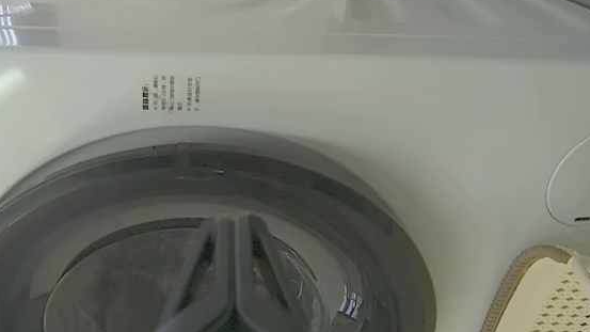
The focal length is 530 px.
<question>camera to the surface at (8, 272) distance pls</question>
<answer>Approximately 40.6 centimeters</answer>
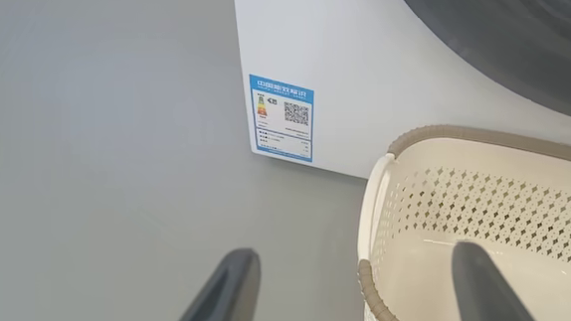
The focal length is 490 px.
<question>camera to the surface at (301, 214) distance pls</question>
<answer>Approximately 53.6 centimeters</answer>
